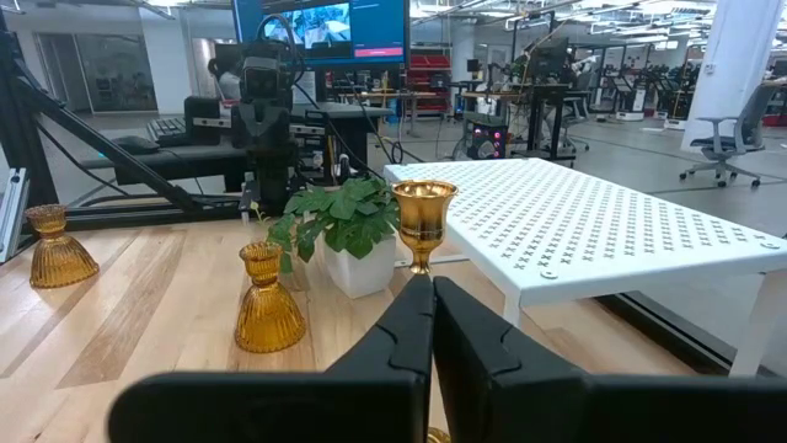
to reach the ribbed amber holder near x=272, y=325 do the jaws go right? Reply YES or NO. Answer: NO
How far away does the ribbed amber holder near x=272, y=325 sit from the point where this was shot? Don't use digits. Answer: thirty-eight centimetres
